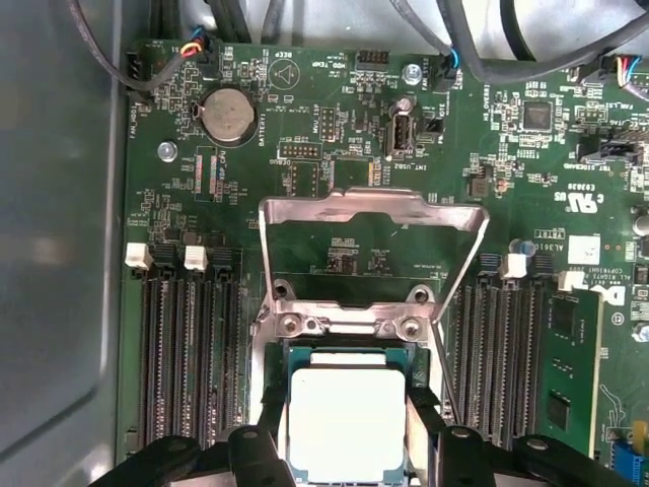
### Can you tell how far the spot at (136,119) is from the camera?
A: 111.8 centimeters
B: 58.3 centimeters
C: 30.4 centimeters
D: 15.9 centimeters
D

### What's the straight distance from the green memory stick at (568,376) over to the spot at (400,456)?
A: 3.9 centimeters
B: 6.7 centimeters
B

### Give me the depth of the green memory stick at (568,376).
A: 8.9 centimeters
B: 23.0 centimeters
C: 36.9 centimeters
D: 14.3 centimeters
D

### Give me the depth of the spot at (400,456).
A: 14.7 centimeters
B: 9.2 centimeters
A

